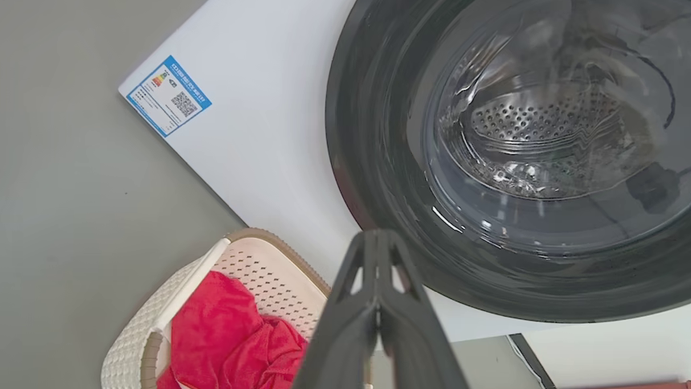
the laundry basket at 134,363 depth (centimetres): 40.1
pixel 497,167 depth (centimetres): 51.0
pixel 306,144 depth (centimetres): 56.0
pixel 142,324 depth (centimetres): 43.7
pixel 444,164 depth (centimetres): 51.3
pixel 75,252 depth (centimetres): 48.8
